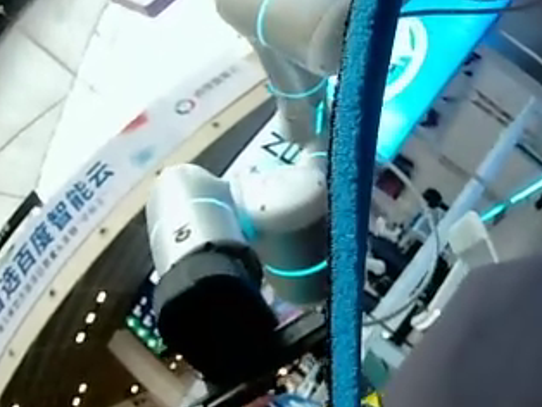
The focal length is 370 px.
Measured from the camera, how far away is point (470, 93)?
3.149 metres

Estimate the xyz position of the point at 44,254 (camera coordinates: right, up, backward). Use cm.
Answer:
(-465.9, -76.3, -632.7)

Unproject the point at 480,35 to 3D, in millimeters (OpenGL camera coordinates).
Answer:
(825, 764, -1254)

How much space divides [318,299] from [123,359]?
7.869 m

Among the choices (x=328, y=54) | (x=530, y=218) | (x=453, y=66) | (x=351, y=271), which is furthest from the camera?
(x=530, y=218)

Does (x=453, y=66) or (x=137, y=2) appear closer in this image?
(x=453, y=66)

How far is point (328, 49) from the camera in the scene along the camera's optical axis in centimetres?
33.6

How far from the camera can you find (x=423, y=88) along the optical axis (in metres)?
1.357

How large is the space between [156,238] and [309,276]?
0.182 metres

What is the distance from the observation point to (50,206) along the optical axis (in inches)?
270.29

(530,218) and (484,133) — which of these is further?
(484,133)

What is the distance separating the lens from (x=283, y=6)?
1.110 feet

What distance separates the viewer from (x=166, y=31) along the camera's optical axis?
548.6 centimetres

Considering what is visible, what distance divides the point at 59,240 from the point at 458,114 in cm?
712.6

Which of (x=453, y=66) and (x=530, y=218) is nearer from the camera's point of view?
(x=453, y=66)

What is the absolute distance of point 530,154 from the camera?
96.50 inches

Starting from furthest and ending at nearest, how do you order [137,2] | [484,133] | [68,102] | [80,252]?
1. [80,252]
2. [68,102]
3. [484,133]
4. [137,2]

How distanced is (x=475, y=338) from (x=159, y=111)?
7445 mm

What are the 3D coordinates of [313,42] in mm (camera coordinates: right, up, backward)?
(34, 161, -337)

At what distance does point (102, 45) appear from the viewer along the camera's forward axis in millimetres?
4987

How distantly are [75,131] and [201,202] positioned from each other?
6.661 metres

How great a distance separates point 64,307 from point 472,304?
704.7 cm

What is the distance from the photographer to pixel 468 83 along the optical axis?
3.050 meters
